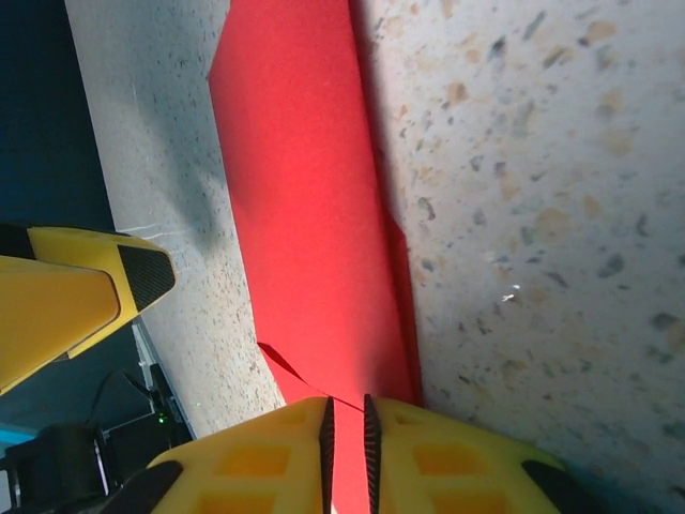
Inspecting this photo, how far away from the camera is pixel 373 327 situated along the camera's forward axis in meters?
0.095

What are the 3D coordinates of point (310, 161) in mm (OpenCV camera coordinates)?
(-8, -24, 102)

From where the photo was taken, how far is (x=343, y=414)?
0.118 m

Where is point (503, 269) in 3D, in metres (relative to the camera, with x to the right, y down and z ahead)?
(0.024, 0.001, 0.064)

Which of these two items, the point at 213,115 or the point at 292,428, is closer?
the point at 292,428

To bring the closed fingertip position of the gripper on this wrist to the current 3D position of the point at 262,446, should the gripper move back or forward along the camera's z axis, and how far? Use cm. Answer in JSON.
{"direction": "back", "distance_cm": 2.4}

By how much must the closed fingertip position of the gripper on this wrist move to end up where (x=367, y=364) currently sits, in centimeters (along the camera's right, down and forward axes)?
(0.4, -1.0, 0.8)

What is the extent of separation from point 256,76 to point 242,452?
0.317 feet

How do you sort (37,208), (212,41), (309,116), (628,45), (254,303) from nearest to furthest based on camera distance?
(628,45)
(309,116)
(212,41)
(254,303)
(37,208)

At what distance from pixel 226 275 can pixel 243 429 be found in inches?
4.78

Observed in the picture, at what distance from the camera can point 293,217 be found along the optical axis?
0.117 m

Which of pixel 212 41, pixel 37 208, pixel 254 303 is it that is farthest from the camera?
pixel 37 208

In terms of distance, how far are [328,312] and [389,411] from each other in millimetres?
38

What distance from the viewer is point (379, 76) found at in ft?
0.253

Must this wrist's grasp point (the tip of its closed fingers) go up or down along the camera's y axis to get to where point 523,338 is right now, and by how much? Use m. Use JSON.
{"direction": "up", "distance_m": 0.023}

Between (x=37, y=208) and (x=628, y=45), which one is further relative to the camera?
(x=37, y=208)

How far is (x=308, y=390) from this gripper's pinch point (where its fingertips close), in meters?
0.045

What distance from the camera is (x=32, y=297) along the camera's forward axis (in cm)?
11.3

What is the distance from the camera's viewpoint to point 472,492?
56 mm

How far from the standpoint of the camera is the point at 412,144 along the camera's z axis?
74 millimetres

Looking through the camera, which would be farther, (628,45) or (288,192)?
(288,192)

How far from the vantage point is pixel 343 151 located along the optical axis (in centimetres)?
9.0

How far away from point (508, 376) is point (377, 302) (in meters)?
0.032

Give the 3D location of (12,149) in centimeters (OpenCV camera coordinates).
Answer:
(-43.0, -14.5, 53.7)

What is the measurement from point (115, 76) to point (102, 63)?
0.064 meters

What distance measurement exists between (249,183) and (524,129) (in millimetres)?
100

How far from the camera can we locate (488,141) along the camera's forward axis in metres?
0.061
